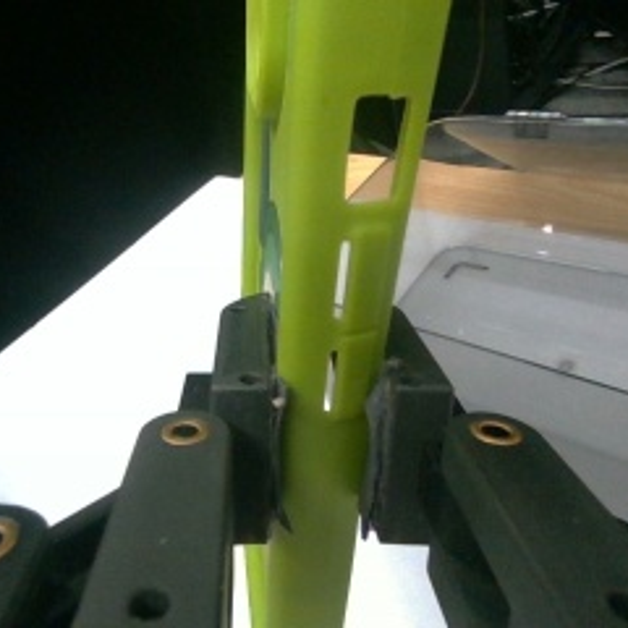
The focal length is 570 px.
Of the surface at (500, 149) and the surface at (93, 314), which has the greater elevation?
The surface at (500, 149).
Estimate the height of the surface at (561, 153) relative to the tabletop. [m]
0.074 m.
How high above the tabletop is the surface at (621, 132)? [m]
0.089 m.
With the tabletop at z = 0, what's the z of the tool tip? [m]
0.190 m.
